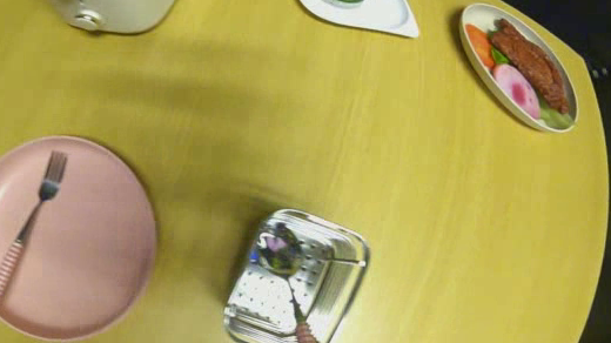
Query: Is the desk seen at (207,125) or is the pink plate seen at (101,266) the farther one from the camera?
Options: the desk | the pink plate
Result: the desk
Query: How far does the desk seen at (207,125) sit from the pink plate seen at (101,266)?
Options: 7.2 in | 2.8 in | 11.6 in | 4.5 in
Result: 7.2 in
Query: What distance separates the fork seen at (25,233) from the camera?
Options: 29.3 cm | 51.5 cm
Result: 29.3 cm
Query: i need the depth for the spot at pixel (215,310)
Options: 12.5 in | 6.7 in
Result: 12.5 in
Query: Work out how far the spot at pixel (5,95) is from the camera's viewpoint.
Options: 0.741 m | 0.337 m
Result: 0.337 m
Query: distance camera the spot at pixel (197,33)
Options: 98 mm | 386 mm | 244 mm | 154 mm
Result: 386 mm
